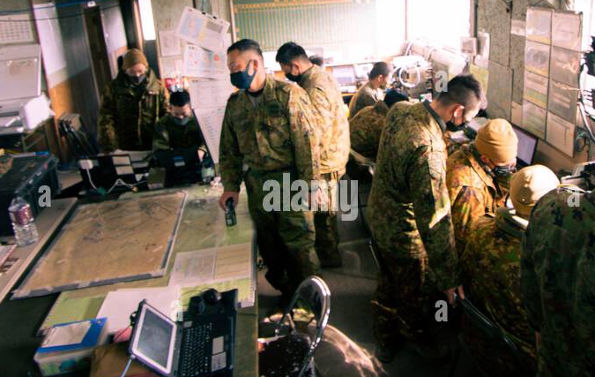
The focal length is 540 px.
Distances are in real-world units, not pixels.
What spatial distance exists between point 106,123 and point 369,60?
4.03m

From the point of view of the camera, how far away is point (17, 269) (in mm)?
2697

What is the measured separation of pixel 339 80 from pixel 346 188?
2548 millimetres

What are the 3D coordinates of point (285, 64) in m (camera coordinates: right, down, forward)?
(-0.09, -0.91, 4.15)

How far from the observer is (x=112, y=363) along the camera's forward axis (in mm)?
1914

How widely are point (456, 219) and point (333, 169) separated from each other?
1.39 meters

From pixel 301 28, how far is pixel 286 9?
0.31 meters

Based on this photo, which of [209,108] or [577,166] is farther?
[209,108]

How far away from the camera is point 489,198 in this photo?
290 centimetres

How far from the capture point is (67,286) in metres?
2.51

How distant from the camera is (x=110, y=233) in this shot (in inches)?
120

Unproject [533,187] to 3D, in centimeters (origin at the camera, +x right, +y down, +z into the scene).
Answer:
(110, 0, 249)

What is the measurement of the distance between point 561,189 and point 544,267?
0.25 m

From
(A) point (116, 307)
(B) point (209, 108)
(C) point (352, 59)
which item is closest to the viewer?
(A) point (116, 307)

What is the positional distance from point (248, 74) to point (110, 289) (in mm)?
1499

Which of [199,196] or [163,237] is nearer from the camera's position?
[163,237]

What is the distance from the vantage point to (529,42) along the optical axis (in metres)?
4.26

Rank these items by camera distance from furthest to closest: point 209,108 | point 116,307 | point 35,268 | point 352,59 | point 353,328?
point 352,59 → point 209,108 → point 353,328 → point 35,268 → point 116,307

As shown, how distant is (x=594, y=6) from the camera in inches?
142

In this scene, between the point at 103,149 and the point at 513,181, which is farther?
the point at 103,149

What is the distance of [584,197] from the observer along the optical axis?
149cm

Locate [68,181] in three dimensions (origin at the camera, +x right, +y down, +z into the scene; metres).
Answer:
(-2.08, -0.05, 5.00)

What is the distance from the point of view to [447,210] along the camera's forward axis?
99.3 inches
